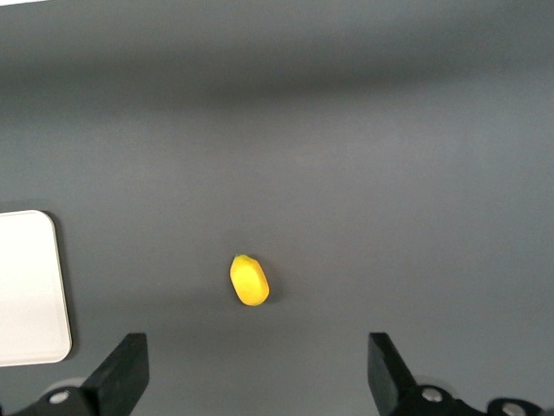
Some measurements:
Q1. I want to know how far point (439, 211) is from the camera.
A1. about 57.9 cm

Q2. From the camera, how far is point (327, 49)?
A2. about 56.3 cm

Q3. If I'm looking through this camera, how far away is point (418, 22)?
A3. about 55.3 cm

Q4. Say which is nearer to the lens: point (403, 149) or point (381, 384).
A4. point (381, 384)

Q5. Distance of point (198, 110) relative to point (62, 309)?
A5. about 39.4 cm

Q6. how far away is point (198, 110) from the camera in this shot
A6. about 58.5 cm

